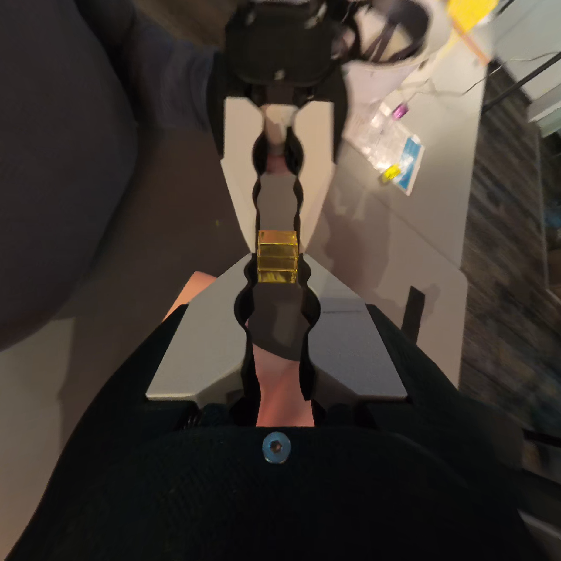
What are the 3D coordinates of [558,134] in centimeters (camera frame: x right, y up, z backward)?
(414.3, 217.8, -365.7)

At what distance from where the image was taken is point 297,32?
15.9 cm

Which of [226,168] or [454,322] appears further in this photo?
[454,322]

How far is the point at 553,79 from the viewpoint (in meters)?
3.351

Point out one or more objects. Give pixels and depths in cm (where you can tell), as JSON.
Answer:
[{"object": "clear yellow cube", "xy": [276, 255]}, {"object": "white hard hat", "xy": [394, 34], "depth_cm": 55.6}, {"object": "clear plastic bag", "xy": [385, 137]}, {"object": "grey table", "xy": [398, 255], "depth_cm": 55.0}]

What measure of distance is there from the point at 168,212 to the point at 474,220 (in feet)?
8.584

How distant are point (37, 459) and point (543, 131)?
225.78 inches

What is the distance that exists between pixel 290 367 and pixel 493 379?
7.152ft

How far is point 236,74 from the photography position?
6.22 inches

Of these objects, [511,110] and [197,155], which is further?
[511,110]

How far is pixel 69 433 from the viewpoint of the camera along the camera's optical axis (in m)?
0.252

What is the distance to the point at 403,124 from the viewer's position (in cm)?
72.4

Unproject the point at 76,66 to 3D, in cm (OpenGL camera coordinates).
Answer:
(-17.5, 18.4, -20.7)

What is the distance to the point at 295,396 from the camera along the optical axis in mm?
195

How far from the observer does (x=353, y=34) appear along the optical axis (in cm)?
47.5

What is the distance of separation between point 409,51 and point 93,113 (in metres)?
0.582

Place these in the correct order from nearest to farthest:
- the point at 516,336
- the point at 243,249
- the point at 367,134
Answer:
the point at 243,249, the point at 367,134, the point at 516,336

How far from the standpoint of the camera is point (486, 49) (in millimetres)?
1182
